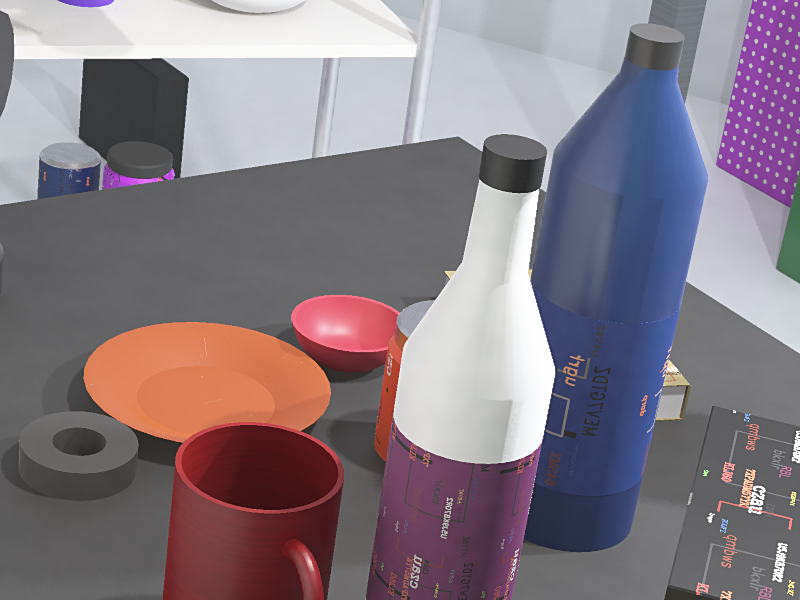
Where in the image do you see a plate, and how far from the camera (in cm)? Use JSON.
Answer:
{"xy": [204, 379], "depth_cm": 127.7}

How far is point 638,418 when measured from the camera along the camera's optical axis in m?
1.13

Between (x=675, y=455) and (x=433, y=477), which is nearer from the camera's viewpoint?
(x=433, y=477)

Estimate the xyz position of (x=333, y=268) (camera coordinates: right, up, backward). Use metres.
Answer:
(-0.050, 0.024, -1.459)

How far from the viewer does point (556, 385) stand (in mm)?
1116

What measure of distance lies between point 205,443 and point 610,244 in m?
0.25

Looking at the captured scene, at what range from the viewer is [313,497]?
40.45 inches

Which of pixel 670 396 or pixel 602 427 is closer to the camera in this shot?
pixel 602 427

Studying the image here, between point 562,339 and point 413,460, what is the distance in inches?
7.04

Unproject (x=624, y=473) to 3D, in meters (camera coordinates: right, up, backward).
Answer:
(0.132, -0.102, -1.145)

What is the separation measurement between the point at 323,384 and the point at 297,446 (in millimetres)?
241

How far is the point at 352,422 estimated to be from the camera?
1261mm

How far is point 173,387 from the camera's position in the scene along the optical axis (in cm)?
126.3

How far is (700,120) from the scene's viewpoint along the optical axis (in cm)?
372.9

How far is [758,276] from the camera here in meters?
3.12

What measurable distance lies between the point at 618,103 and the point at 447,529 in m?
0.26

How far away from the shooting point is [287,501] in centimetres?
104.0
